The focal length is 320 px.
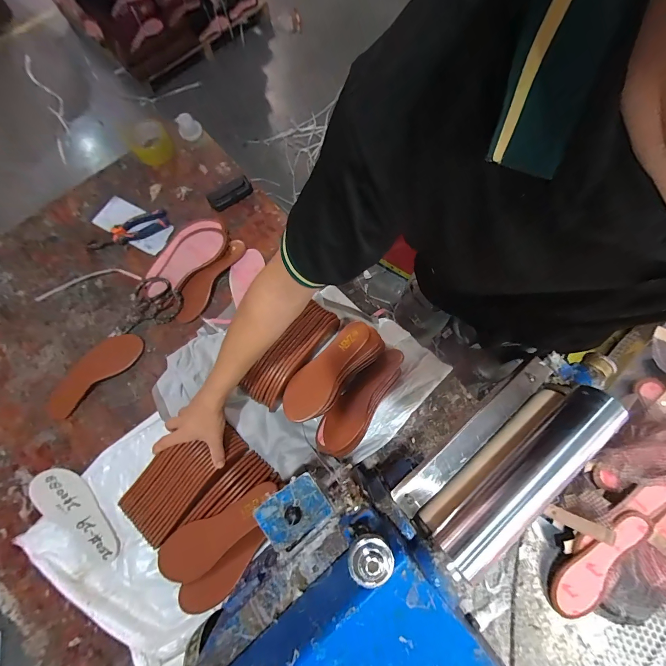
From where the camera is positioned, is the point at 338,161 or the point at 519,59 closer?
the point at 519,59

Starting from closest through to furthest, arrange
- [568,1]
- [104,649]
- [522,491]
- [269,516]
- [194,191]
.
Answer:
[568,1]
[522,491]
[269,516]
[104,649]
[194,191]

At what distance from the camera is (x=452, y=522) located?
337 mm

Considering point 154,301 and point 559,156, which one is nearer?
point 559,156

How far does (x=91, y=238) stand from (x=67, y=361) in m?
0.320

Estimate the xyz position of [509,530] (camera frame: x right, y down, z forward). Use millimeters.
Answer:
(176, 197, 317)

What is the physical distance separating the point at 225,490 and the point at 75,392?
1.337ft

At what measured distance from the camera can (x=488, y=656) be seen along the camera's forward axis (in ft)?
0.952

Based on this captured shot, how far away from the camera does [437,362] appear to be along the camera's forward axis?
670 mm

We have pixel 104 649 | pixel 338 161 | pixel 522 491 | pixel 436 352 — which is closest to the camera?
pixel 338 161

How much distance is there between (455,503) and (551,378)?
21.1 centimetres

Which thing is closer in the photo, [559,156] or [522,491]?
[559,156]

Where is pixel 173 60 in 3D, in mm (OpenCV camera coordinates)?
(-1064, -1817, 2118)

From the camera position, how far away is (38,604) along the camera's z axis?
23.40 inches

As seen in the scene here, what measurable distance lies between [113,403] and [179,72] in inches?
98.22

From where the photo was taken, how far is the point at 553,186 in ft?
0.595

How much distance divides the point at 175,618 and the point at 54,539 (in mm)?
279

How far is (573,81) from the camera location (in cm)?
15.0

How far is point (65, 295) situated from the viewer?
74.3cm

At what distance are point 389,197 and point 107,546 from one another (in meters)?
0.774

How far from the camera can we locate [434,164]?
0.678 ft

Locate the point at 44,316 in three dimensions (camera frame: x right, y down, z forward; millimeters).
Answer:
(-668, -38, 734)

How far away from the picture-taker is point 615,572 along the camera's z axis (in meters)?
0.569
